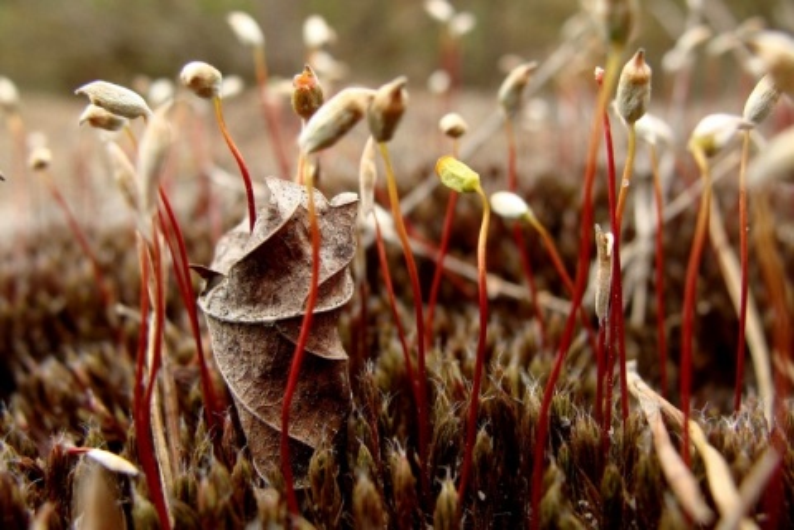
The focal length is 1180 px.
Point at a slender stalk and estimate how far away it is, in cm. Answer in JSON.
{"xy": [301, 342], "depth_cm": 9.6}
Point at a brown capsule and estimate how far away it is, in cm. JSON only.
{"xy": [602, 272], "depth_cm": 10.0}
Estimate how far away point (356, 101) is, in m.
0.09
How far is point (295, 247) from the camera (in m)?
0.11
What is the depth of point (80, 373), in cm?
13.6
